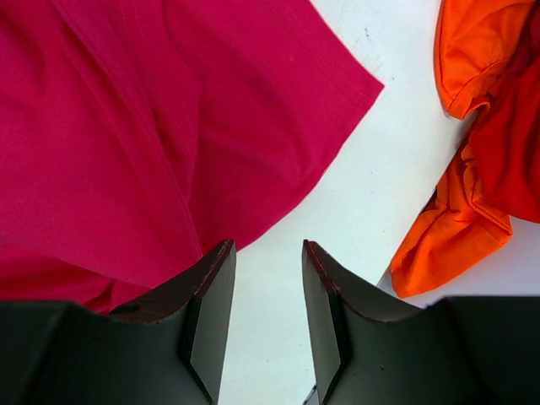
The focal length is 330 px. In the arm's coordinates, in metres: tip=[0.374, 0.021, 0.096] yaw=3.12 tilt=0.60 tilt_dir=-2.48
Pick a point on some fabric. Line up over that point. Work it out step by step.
Fabric: pixel (170, 126)
Going straight down, the gripper lands at: (204, 174)
Offset right in the picture ≈ -0.022 m
Offset up in the picture ≈ 0.043 m
Picture right, in the arm's axes = (cos(yaw), sin(yaw)) = (cos(3.12), sin(3.12)) = (-1.000, 0.022)
Picture up, in the arm's axes = (-sin(yaw), cos(yaw)) = (-0.022, -1.000)
Move = offset right × picture right + offset up × picture up = -0.022 × (-1.000, 0.022) + 0.043 × (-0.022, -1.000) = (0.021, -0.043) m
Target = tip + move = (0.374, 0.021) + (0.021, -0.043) = (0.395, -0.022) m
Length of the move = √(0.021² + (-0.043)²) = 0.048 m
Already lined up (within 0.02 m)? 0.048 ≥ 0.02, so no
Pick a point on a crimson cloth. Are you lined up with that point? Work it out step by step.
Crimson cloth: pixel (504, 135)
Going straight down, the gripper lands at: (204, 174)
Offset right in the picture ≈ 0.263 m
Offset up in the picture ≈ 0.000 m
Picture right, in the arm's axes = (cos(yaw), sin(yaw)) = (cos(3.12), sin(3.12)) = (-1.000, 0.022)
Picture up, in the arm's axes = (-sin(yaw), cos(yaw)) = (-0.022, -1.000)
Move = offset right × picture right + offset up × picture up = 0.263 × (-1.000, 0.022) + 0.000 × (-0.022, -1.000) = (-0.263, 0.006) m
Target = tip + move = (0.374, 0.021) + (-0.263, 0.006) = (0.111, 0.027) m
Length of the move = √((-0.263)² + 0.006²) = 0.263 m
Lined up (within 0.02 m)? 0.263 ≥ 0.02, so no
